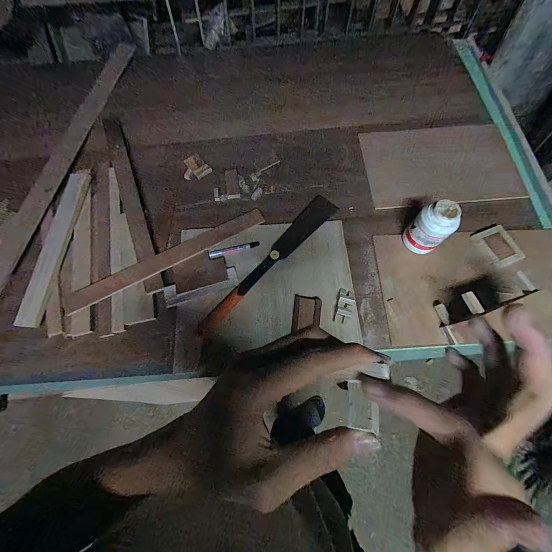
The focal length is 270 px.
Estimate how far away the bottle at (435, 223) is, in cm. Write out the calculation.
Endpoints: (405, 247), (458, 203)
Physical span ≈ 18.8 cm
Span in the image = √((458 − 405)² + (247 − 203)²) = 69 px
Distance = focal length × physical span ÷ span in the image = 270 × 18.8 ÷ 69 = 73.6 cm
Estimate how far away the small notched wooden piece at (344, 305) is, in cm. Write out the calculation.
Endpoints: (348, 289), (342, 323)
Physical span ≈ 9.2 cm
Span in the image = √((348 − 342)² + (323 − 289)²) = 35 px
Distance = focal length × physical span ÷ span in the image = 270 × 9.2 ÷ 35 = 71.0 cm
